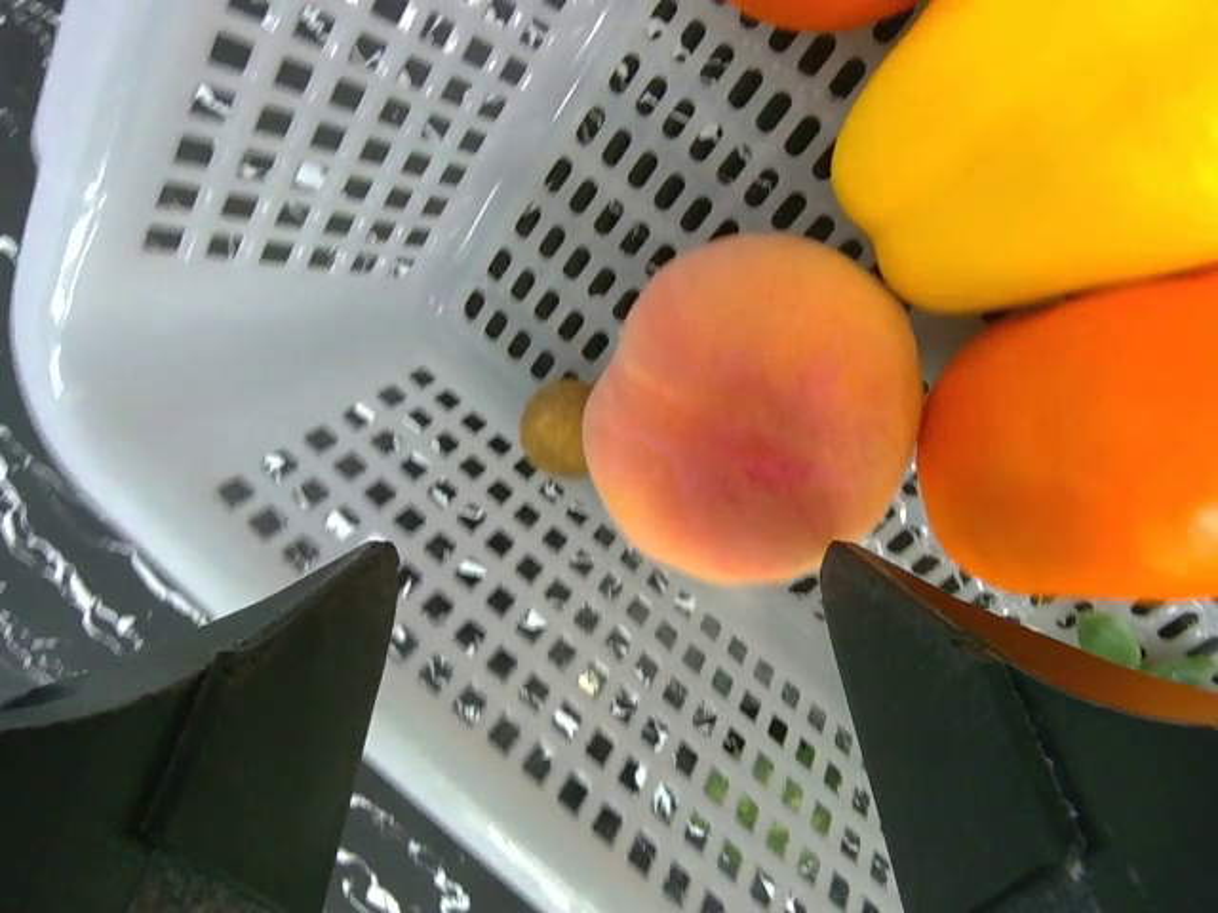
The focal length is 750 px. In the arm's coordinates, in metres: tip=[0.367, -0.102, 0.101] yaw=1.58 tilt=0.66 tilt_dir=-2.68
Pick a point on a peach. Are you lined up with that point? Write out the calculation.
Peach: pixel (752, 407)
Spot straight below the gripper: (636, 528)
Gap right in the image ≈ 0.025 m
Gap up in the image ≈ 0.029 m
Image right, in the arm's axes = (cos(yaw), sin(yaw)) = (cos(1.58), sin(1.58)) = (-0.009, 1.000)
Image up, in the arm's axes = (-sin(yaw), cos(yaw)) = (-1.000, -0.009)
Move = gap right × image right + gap up × image up = 0.025 × (-0.009, 1.000) + 0.029 × (-1.000, -0.009) = (-0.029, 0.025) m
Target = tip + move = (0.367, -0.102) + (-0.029, 0.025) = (0.338, -0.077) m
Distance to move = √((-0.029)² + 0.025²) = 0.038 m
Lined up (within 0.02 m)? 0.038 ≥ 0.02, so no
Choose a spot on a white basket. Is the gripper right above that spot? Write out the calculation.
White basket: pixel (288, 286)
Spot straight below the gripper: (636, 528)
Gap right in the image ≈ -0.095 m
Gap up in the image ≈ 0.051 m
Image right, in the arm's axes = (cos(yaw), sin(yaw)) = (cos(1.58), sin(1.58)) = (-0.009, 1.000)
Image up, in the arm's axes = (-sin(yaw), cos(yaw)) = (-1.000, -0.009)
Move = gap right × image right + gap up × image up = -0.095 × (-0.009, 1.000) + 0.051 × (-1.000, -0.009) = (-0.050, -0.095) m
Target = tip + move = (0.367, -0.102) + (-0.050, -0.095) = (0.317, -0.197) m
Distance to move = √((-0.050)² + (-0.095)²) = 0.107 m
Lined up (within 0.02 m)? 0.107 ≥ 0.02, so no
